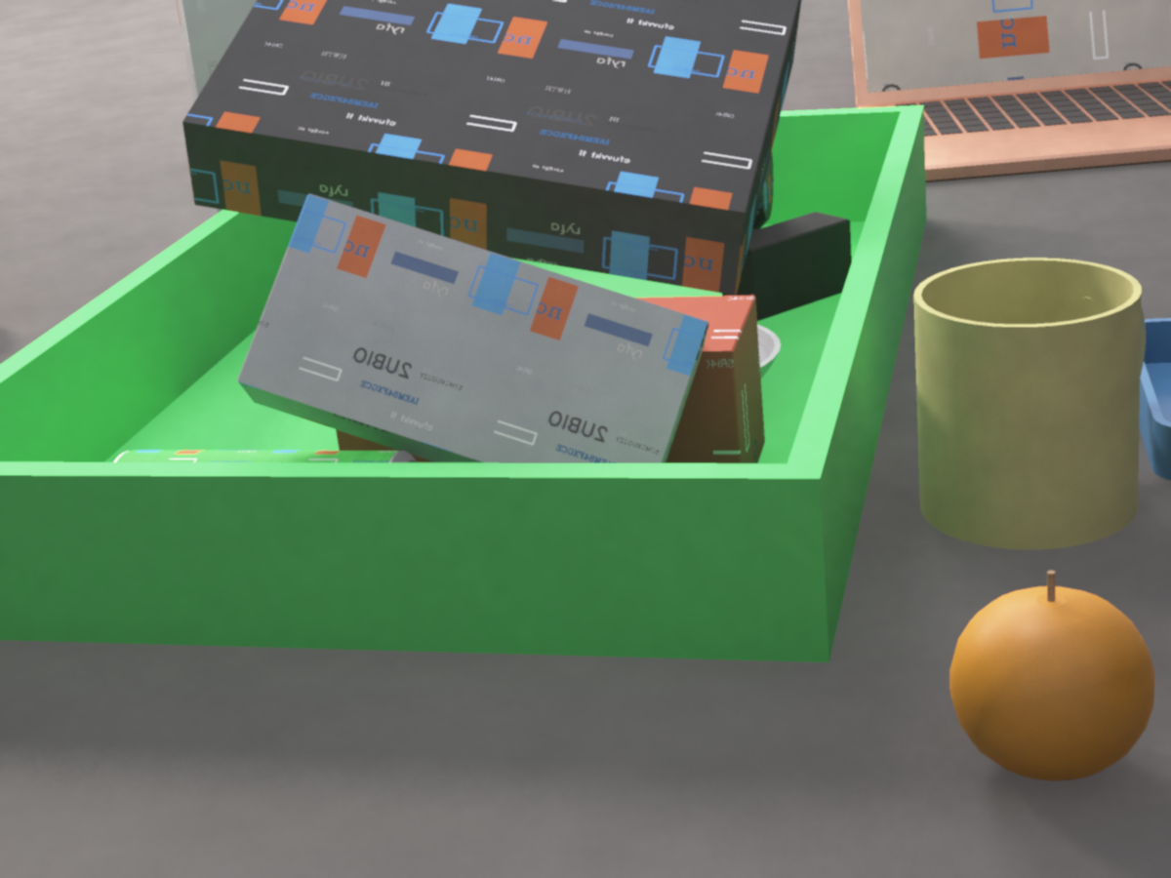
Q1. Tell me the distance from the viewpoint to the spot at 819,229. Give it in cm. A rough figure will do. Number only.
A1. 109

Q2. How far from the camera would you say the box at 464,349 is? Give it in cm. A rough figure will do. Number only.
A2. 79

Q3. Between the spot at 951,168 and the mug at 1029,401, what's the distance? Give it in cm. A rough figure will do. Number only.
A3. 60

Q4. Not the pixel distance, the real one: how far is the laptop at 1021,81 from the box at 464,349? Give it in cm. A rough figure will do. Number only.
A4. 87

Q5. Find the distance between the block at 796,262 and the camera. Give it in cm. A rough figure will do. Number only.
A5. 109

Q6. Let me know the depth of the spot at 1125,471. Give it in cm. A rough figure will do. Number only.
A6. 79

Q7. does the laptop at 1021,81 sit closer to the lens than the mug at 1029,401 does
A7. Nope

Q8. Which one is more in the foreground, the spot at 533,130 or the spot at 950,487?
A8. spot at 950,487

